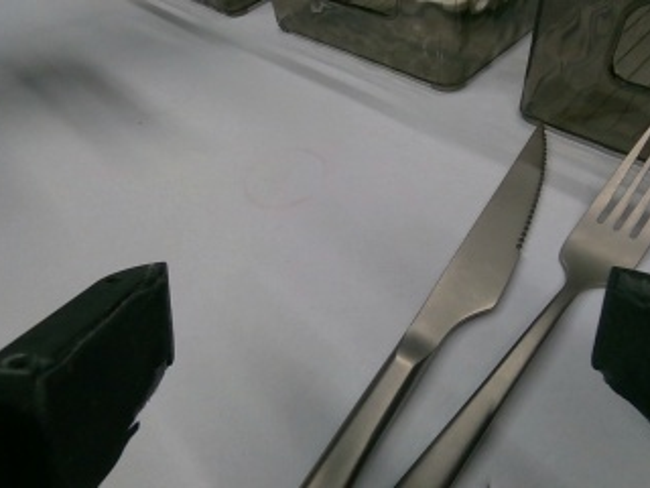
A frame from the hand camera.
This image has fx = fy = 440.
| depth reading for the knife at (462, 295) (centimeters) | 15 |
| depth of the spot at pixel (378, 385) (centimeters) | 13 |
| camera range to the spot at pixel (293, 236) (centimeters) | 18 |
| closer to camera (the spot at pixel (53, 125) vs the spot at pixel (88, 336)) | spot at pixel (88, 336) |
